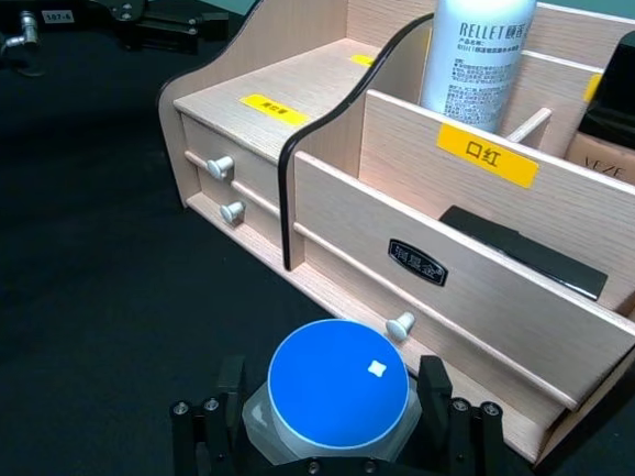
The camera sees the spot at (2, 382) at a depth of 22.3 cm.
The camera sees the spot at (112, 202) at a depth of 33.0 cm.
The camera sees the spot at (132, 62) at a depth of 53.0 cm.
The camera sees the spot at (170, 85) at a depth of 26.9 cm.
